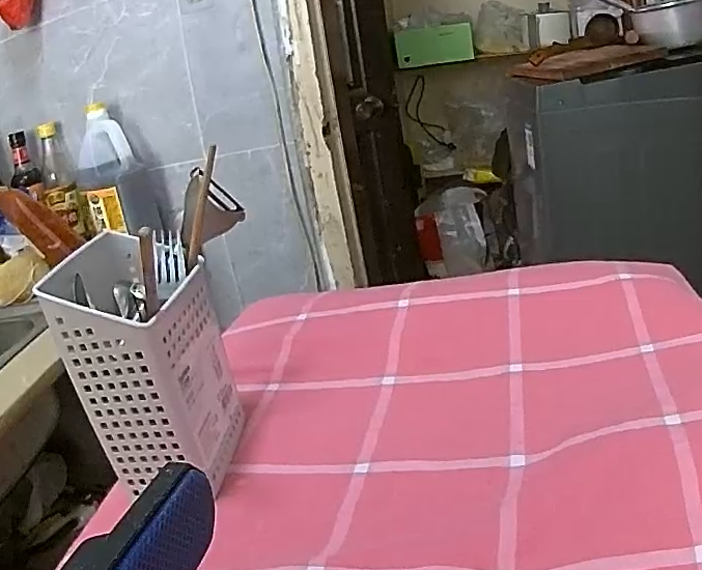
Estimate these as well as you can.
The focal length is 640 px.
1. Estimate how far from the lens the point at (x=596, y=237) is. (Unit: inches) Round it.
Around 51 inches.
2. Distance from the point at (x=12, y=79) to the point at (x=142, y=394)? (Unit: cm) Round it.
Around 91 centimeters.
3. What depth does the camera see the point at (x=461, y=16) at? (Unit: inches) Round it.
Around 79 inches.
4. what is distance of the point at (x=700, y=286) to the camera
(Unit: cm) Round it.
Around 130 centimeters.
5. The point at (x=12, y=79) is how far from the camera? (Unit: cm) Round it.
Around 101 centimeters.
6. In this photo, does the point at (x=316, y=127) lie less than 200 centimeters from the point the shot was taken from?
Yes.
